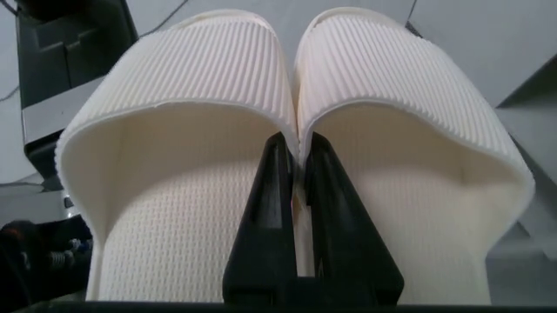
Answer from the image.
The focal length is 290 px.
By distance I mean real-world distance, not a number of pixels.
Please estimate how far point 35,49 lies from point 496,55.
63.3 cm

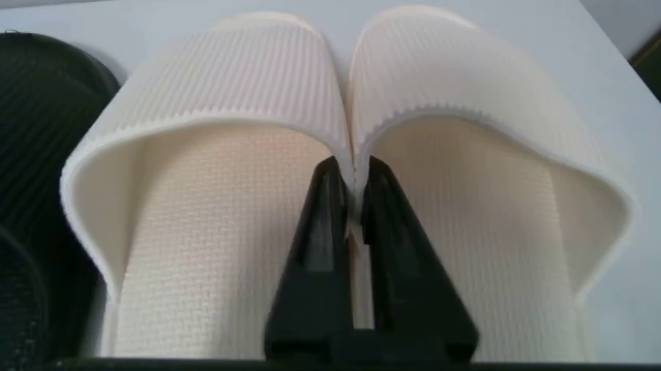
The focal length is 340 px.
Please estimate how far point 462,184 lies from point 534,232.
3.9 cm

